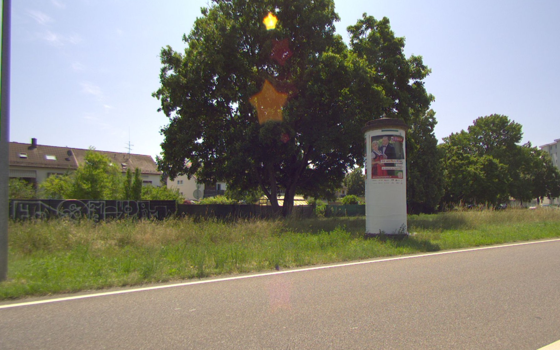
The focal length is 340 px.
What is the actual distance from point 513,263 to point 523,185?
76.4 m

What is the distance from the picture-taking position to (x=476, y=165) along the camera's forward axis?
53602 millimetres

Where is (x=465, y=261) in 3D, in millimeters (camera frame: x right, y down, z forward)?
(4228, 1900, 7489)

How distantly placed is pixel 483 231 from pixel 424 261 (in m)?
7.58

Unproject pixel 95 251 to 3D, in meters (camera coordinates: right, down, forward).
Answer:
(-4.39, 1.76, 8.01)

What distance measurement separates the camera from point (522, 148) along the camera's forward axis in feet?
232

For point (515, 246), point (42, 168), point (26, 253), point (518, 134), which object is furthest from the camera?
point (518, 134)

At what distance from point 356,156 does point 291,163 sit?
5256mm

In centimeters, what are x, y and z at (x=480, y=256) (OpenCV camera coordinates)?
(502, 196, 823)

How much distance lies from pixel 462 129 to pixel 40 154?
270 ft

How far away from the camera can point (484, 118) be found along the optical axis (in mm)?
72162

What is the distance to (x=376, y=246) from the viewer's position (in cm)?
921

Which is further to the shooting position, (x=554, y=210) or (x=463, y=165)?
(x=463, y=165)

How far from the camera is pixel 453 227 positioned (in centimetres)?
1511

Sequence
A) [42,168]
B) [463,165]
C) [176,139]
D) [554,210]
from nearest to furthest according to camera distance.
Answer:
1. [176,139]
2. [554,210]
3. [42,168]
4. [463,165]

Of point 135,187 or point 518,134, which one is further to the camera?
point 518,134

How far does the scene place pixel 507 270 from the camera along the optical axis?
262 inches

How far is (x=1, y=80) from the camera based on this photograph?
5.51 metres

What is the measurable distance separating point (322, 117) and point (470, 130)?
6856 centimetres

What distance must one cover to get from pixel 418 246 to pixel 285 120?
10801 millimetres

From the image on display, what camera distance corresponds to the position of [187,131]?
62.4 ft

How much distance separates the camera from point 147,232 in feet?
33.4

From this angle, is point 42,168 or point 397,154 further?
point 42,168
